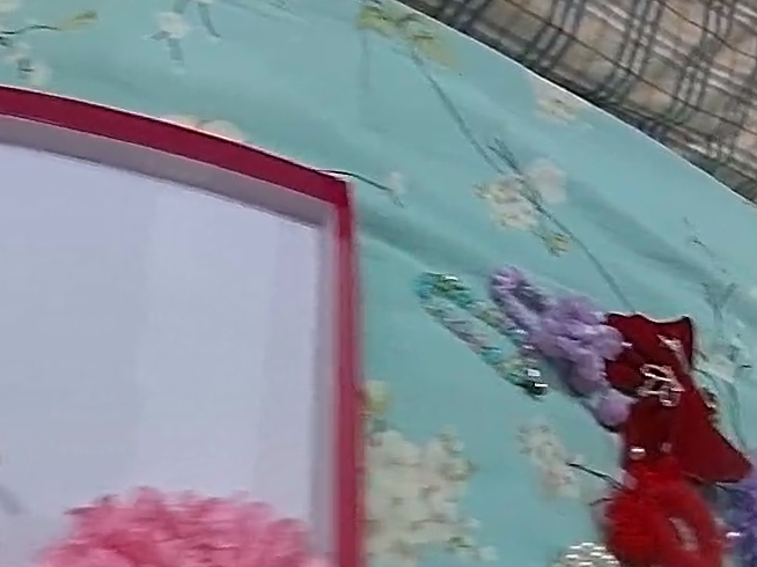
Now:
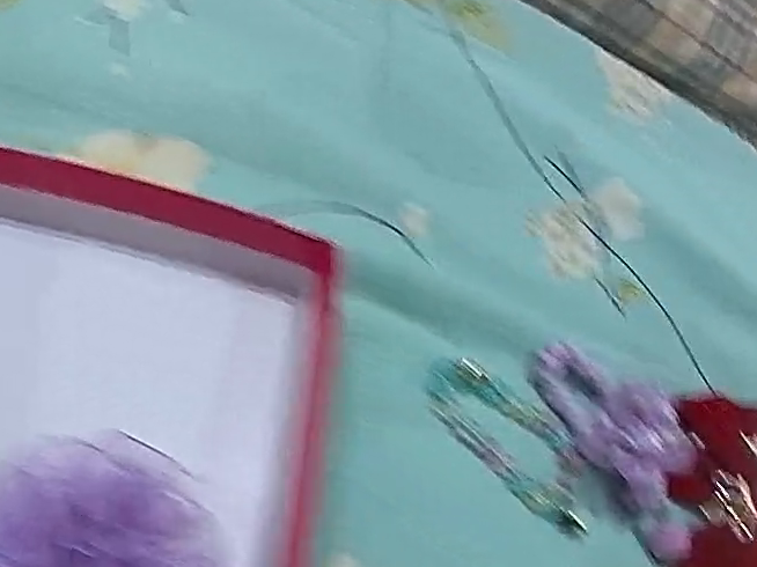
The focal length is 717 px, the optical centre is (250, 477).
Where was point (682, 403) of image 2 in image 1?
[610, 317]
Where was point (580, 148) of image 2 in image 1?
[514, 138]
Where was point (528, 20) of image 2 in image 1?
[469, 47]
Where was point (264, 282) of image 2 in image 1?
[296, 215]
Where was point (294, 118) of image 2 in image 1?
[304, 112]
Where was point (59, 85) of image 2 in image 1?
[135, 80]
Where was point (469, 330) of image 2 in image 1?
[441, 257]
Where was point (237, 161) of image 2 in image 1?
[267, 138]
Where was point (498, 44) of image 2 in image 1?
[447, 64]
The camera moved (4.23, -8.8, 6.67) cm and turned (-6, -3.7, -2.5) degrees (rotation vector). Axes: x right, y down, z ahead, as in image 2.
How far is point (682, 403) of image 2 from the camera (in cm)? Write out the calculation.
Match in image 1: (610, 317)
Lens distortion: too large to triangulate
Depth: about 28.6 cm
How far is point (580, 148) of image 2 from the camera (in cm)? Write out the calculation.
Match in image 1: (514, 138)
Lens distortion: too large to triangulate
Depth: about 29.6 cm
